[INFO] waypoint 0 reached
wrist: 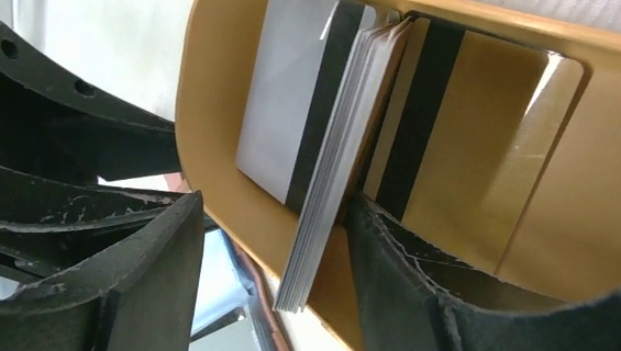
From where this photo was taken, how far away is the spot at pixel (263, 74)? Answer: Roughly 197mm
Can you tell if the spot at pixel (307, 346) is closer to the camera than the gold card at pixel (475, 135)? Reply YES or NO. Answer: NO
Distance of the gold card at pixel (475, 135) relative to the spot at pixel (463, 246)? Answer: Roughly 35mm
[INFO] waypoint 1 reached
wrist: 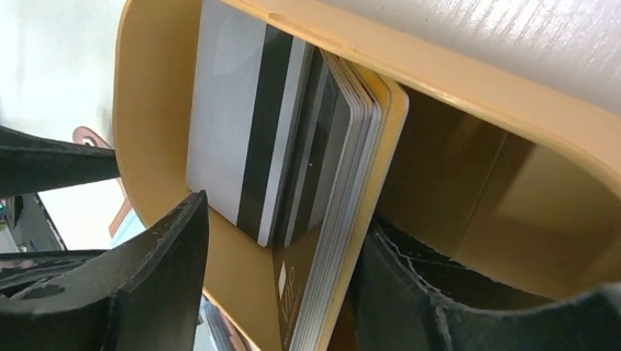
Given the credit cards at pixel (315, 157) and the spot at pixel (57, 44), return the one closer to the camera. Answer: The credit cards at pixel (315, 157)
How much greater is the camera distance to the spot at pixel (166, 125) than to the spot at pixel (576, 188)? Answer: Roughly 86mm
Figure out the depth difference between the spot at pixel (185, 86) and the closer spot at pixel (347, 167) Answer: Roughly 85mm
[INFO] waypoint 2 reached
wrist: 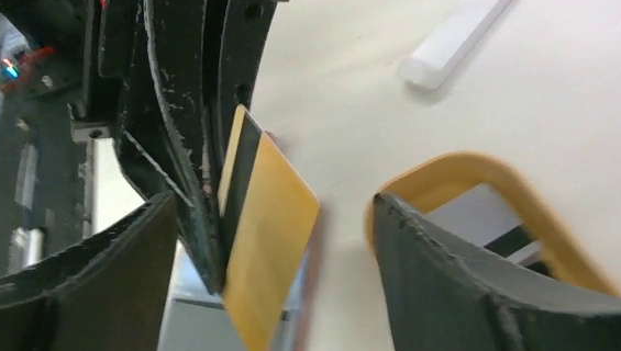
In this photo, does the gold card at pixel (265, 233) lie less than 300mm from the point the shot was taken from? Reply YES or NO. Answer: YES
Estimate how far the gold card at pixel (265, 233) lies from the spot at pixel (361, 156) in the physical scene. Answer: Roughly 220mm
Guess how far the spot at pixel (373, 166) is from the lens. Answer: Roughly 365mm
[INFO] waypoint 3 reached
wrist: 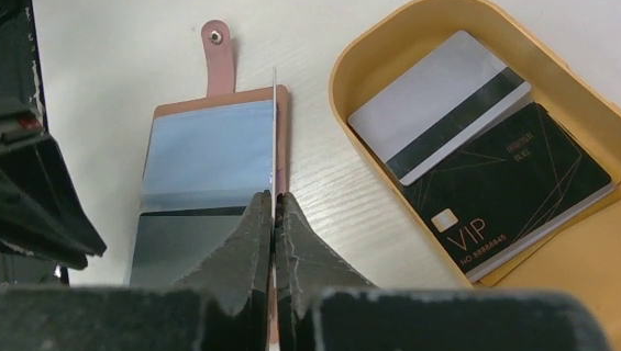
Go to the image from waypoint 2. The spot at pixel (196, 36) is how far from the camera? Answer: Roughly 166mm
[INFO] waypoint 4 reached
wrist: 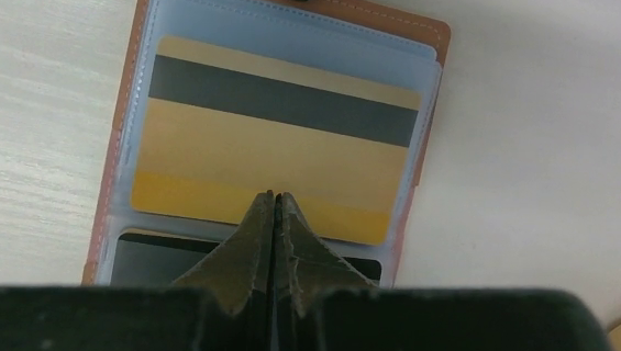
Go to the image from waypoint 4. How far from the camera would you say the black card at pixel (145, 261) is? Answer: Roughly 138mm
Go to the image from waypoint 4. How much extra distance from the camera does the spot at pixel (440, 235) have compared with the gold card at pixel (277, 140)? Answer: Roughly 34mm
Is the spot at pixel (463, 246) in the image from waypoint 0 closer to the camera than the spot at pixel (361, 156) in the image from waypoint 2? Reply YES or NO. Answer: YES
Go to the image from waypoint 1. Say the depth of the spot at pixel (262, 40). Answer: Roughly 157mm
